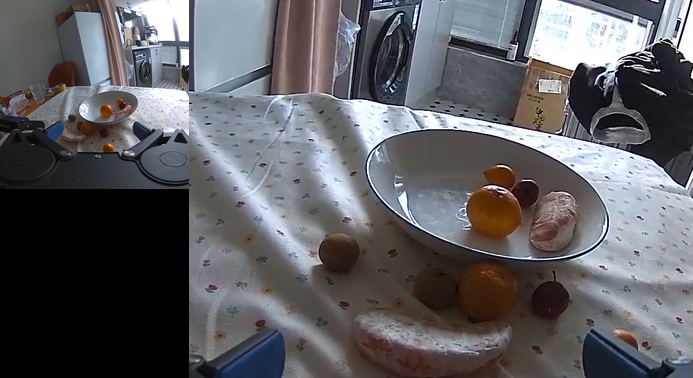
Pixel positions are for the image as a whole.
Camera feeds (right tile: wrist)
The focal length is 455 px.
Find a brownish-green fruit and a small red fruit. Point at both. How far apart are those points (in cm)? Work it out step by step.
Brownish-green fruit: at (435, 288), depth ≈ 28.4 cm
Small red fruit: at (549, 300), depth ≈ 29.9 cm
Gap in the image plane ≈ 7.8 cm
Depth gap = 29.9 - 28.4 = 1.5 cm
Total distance = sqrt(gap in the image plane^2 + depth gap^2) = sqrt(7.8^2 + 1.5^2) = 7.9 cm
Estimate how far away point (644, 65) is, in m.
1.20
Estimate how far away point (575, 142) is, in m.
0.61
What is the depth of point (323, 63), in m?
1.31
